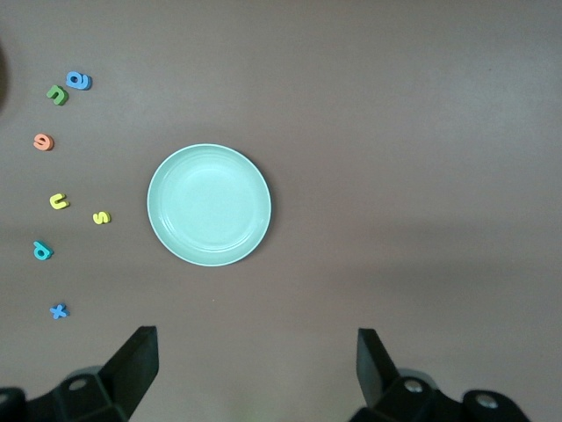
- camera depth of the spot at pixel [163, 30]: 519 millimetres
- green plate position in the image: [208, 204]
